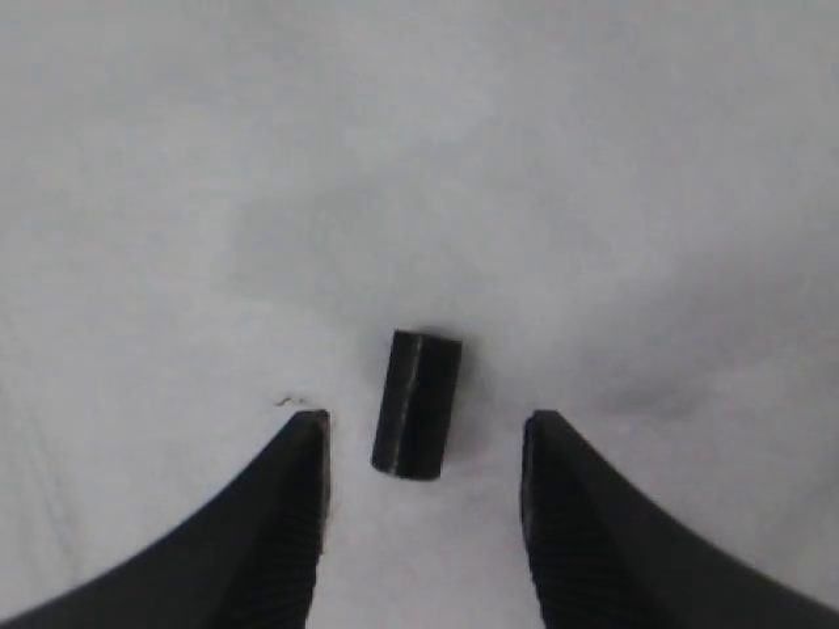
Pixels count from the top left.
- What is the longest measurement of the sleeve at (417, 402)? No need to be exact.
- 4 centimetres
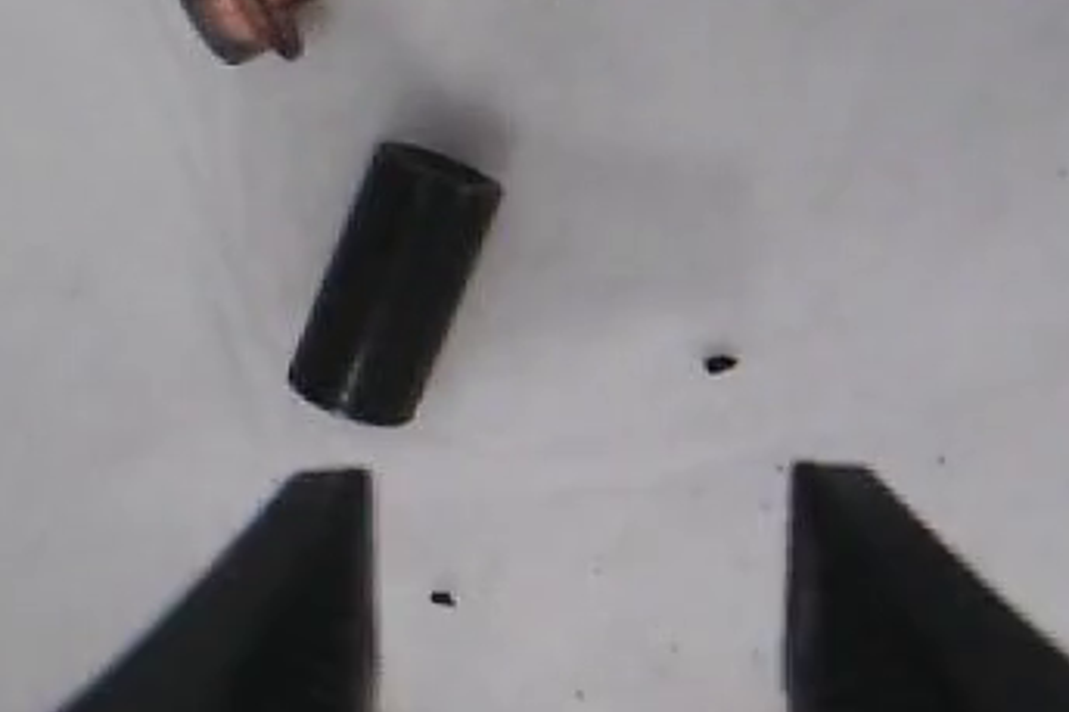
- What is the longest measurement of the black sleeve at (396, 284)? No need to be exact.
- 4 centimetres
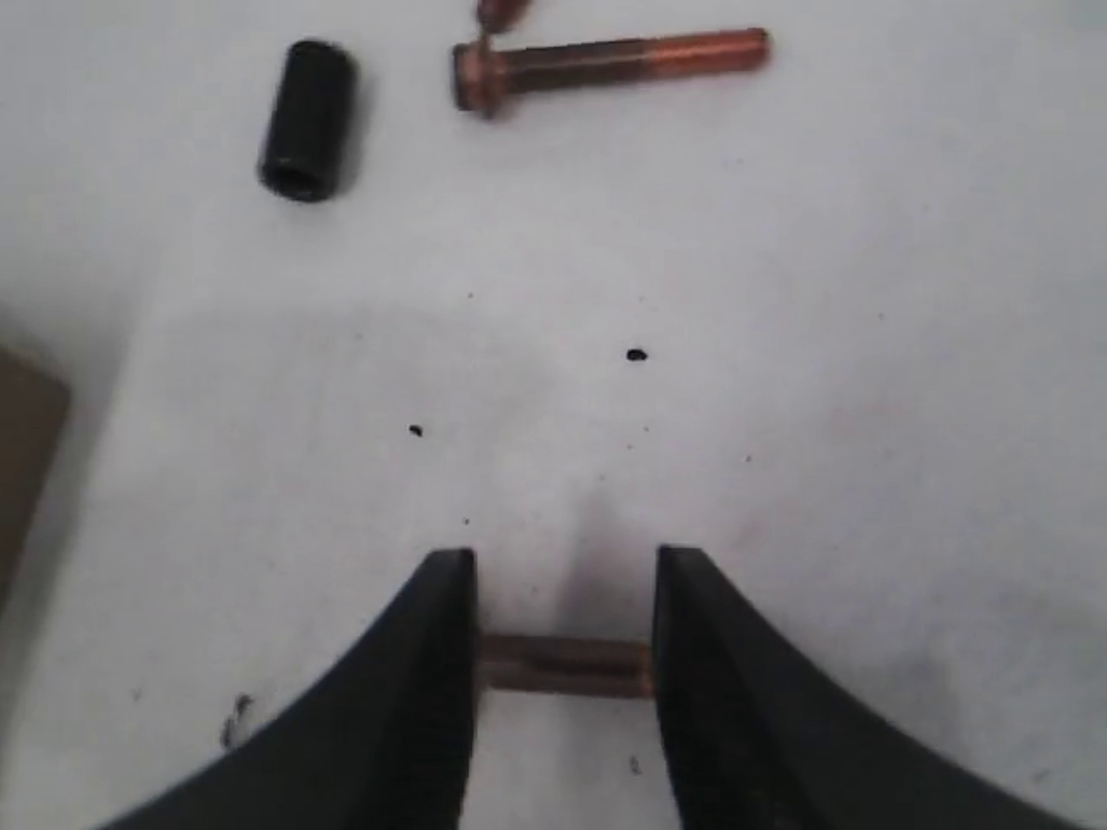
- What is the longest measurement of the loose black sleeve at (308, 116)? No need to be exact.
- 4 centimetres
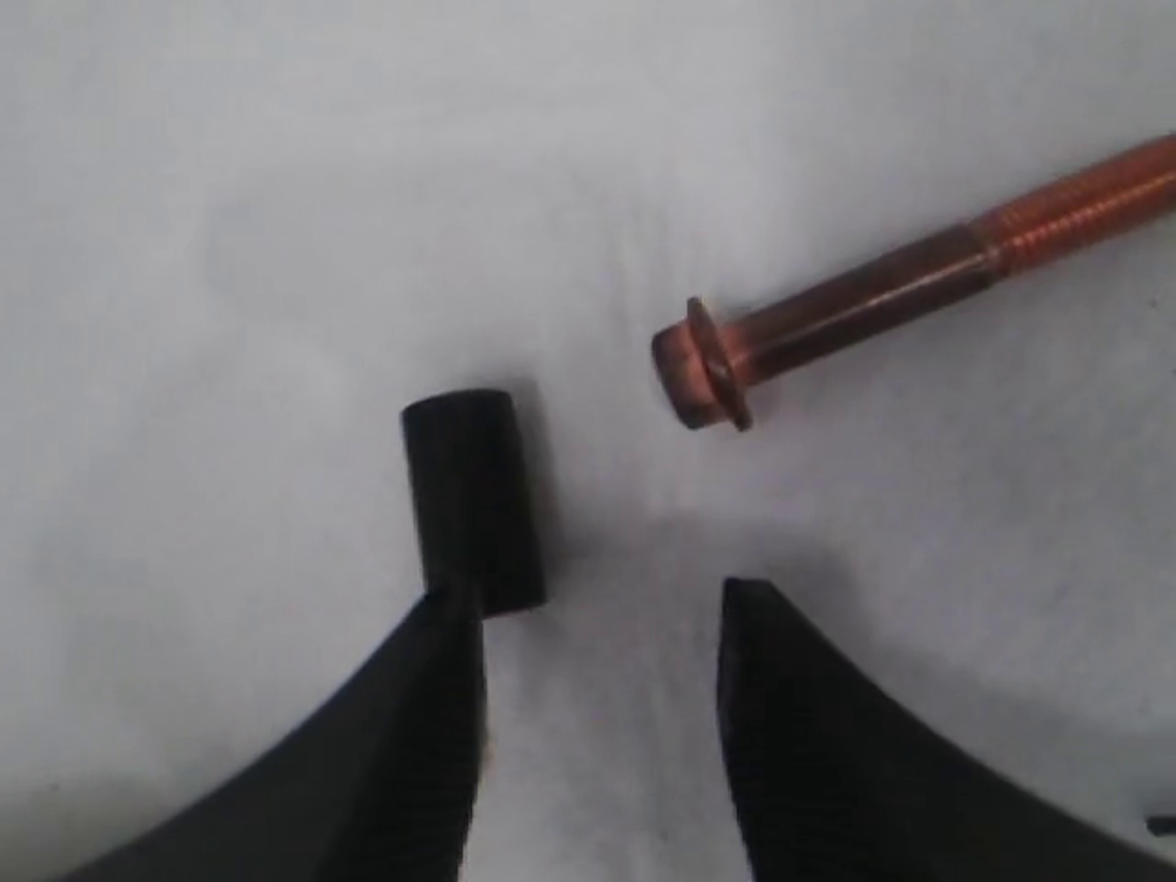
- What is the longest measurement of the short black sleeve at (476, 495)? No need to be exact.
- 4 centimetres
